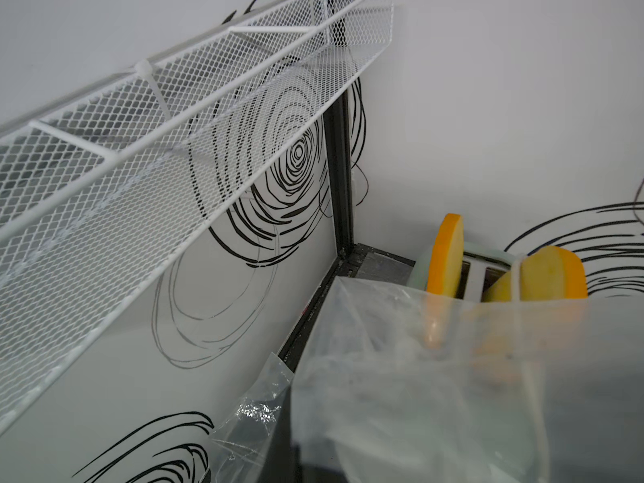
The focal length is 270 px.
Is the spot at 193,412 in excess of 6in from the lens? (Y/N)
Y.
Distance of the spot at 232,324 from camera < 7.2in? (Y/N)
N.
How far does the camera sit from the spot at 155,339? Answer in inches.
The depth is 10.0in.
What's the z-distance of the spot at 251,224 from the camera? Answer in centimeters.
33.8cm from the camera.
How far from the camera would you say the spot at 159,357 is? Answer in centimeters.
26.4cm.
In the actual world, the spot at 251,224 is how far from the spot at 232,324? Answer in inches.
It's about 5.1in.
